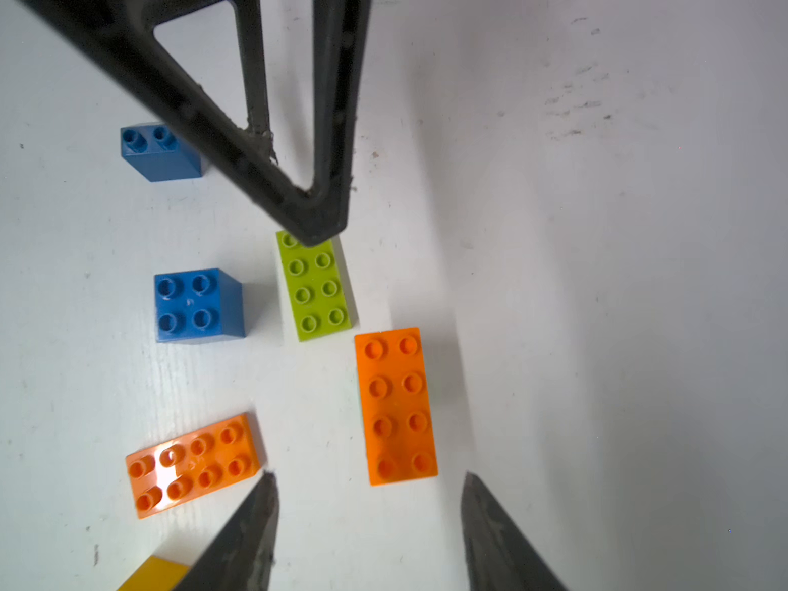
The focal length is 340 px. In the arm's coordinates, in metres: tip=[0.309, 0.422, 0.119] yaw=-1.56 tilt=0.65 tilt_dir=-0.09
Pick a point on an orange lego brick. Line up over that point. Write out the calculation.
Orange lego brick: at (396, 409)
Spot straight below the gripper: (349, 428)
Gap right in the picture ≈ 0.019 m
Gap up in the picture ≈ 0.016 m
Picture right, in the arm's axes = (cos(yaw), sin(yaw)) = (cos(-1.56), sin(-1.56)) = (0.011, -1.000)
Picture up, in the arm's axes = (-sin(yaw), cos(yaw)) = (1.000, 0.011)
Move = gap right × picture right + gap up × picture up = 0.019 × (0.011, -1.000) + 0.016 × (1.000, 0.011) = (0.016, -0.019) m
Goal = tip + move = (0.309, 0.422) + (0.016, -0.019) = (0.325, 0.403) m
Distance to move = √(0.016² + (-0.019)²) = 0.025 m
Already lined up (within 0.02 m)? 0.025 ≥ 0.02, so no
